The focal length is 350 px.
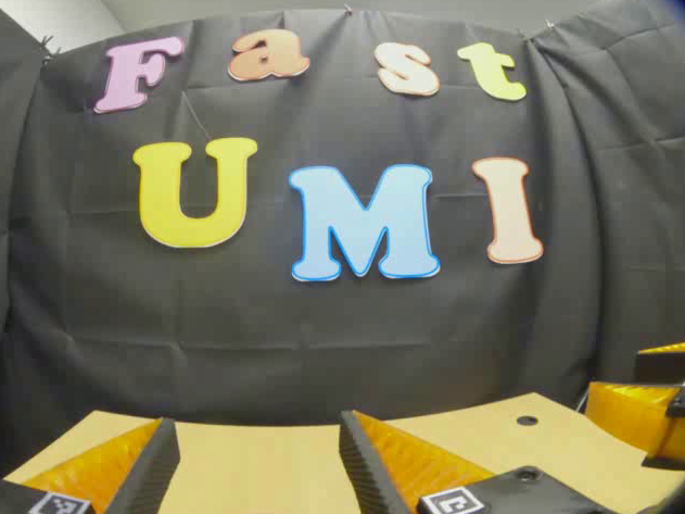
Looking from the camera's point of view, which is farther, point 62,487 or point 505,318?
point 505,318

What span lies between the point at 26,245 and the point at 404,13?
1.841m

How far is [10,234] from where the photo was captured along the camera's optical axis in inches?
30.46

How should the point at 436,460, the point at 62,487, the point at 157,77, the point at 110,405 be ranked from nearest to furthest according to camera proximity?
the point at 62,487
the point at 436,460
the point at 110,405
the point at 157,77

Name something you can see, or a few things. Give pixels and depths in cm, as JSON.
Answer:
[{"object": "tabletop", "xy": [268, 472], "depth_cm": 53.7}]

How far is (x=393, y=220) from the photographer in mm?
1022

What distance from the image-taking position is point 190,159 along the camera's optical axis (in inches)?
38.53

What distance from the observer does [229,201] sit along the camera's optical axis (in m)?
0.971

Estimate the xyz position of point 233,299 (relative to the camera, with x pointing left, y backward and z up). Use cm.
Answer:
(29.7, -91.9, -13.4)

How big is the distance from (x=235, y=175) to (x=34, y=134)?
2.905ft

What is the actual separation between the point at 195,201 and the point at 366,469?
39.57 inches

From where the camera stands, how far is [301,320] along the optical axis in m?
0.944

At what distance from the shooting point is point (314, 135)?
3.411 ft

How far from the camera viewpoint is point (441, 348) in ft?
3.303

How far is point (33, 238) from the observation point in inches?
31.38

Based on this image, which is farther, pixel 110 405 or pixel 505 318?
pixel 505 318

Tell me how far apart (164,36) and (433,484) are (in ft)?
5.676

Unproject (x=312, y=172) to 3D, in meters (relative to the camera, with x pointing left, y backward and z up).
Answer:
(0.083, -1.007, 0.286)
